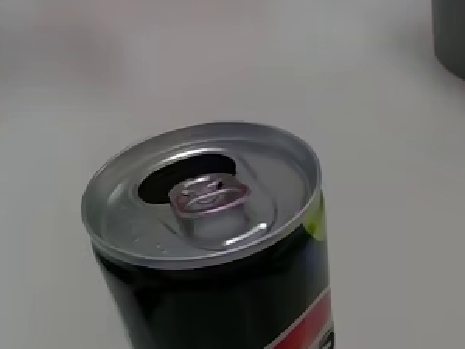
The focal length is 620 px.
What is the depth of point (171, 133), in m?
0.150
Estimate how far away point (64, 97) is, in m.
0.409
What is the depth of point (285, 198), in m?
0.124
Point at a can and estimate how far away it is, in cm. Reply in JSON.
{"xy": [218, 270], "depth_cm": 11.5}
